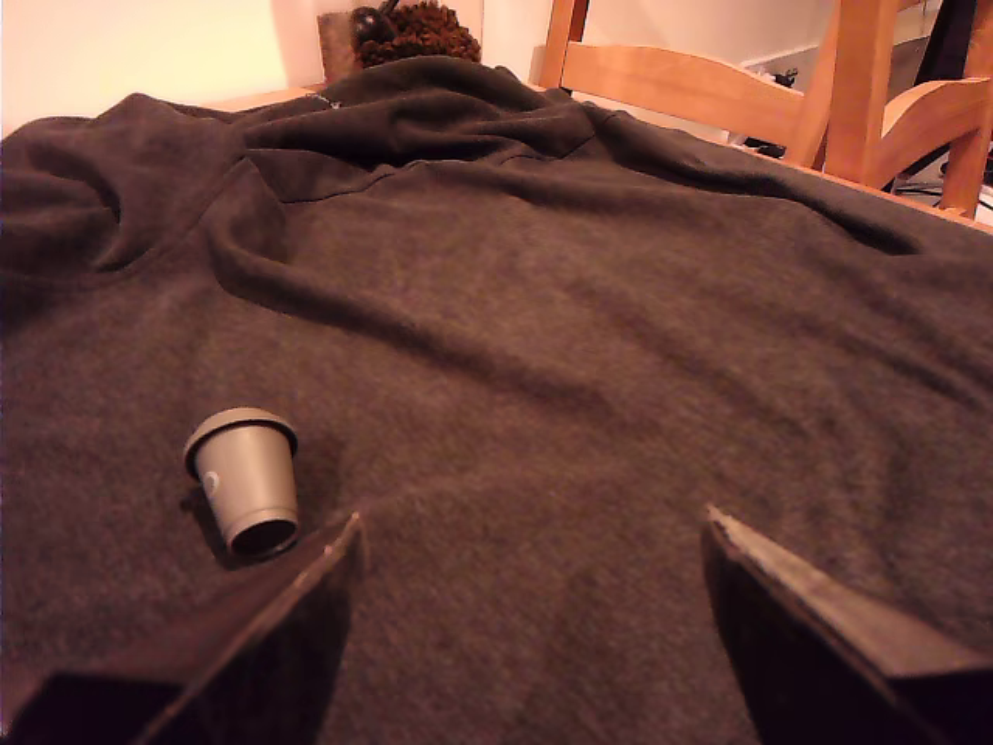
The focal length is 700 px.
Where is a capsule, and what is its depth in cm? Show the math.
Location: (247, 480)
Edge pixels: (239, 407), (242, 557)
Size in the image = sqrt((242 - 239)^2 + (557 - 407)^2) = 150 px
Physical size ≈ 4.8 cm
Depth = focal length * physical size / size in the image = 700 * 4.8 / 150 = 22.4 cm
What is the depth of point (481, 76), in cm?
52.4
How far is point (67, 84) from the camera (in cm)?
53.3
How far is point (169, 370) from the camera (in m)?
0.298
